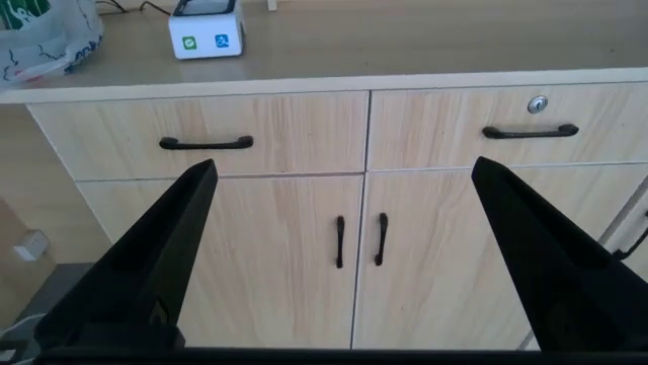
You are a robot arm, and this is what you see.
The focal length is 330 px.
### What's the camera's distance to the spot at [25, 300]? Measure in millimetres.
1204 mm from the camera.

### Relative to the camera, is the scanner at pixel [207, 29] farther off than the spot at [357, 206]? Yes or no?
No.

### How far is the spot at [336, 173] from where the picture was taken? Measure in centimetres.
49.3 cm or so.

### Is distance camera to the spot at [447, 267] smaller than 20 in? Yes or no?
No.

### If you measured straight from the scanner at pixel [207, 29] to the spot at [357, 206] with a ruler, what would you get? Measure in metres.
I'd say 0.336 m.

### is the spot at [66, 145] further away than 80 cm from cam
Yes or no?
No.

